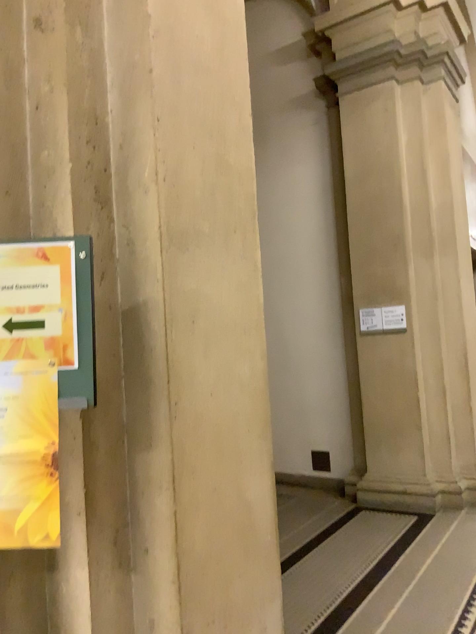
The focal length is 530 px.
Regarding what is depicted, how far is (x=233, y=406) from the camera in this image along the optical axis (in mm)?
1736

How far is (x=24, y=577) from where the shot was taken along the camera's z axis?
1.46 m

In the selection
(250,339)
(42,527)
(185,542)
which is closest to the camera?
(42,527)

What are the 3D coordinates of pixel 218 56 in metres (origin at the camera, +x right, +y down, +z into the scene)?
(-0.07, -0.90, 1.84)

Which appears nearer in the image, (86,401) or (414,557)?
(86,401)

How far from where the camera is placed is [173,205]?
1.58 metres

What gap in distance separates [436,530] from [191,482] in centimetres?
326

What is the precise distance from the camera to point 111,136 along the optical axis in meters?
1.61

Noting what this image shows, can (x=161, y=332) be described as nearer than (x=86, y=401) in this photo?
No

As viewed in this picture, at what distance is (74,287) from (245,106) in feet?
3.57

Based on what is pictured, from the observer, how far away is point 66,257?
1.23 metres

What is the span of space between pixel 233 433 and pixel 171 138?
945mm

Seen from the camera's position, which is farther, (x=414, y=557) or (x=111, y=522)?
(x=414, y=557)

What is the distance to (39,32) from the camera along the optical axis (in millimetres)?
1561

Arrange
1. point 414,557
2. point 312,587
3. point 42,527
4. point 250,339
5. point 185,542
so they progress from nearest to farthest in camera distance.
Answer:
1. point 42,527
2. point 185,542
3. point 250,339
4. point 312,587
5. point 414,557

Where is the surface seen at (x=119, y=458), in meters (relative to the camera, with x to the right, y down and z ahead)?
(-0.35, 0.41, 1.54)

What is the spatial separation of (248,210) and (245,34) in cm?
77

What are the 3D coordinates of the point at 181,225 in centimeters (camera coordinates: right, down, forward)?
(-18, -27, 160)

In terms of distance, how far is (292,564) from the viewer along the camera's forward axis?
11.9ft

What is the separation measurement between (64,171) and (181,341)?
0.58m

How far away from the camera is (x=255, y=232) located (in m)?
1.90

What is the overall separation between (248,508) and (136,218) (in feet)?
3.28

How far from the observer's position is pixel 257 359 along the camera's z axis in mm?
1881
